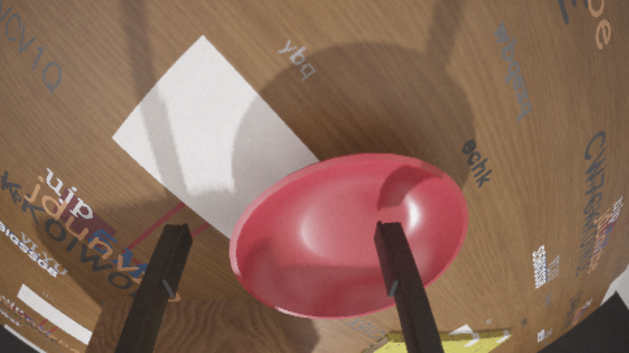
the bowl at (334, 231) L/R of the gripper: right
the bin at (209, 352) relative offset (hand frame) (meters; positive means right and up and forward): -0.05, -0.08, -0.03
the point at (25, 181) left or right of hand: left
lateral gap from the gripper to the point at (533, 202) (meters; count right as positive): 0.17
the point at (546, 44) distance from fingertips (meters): 0.17
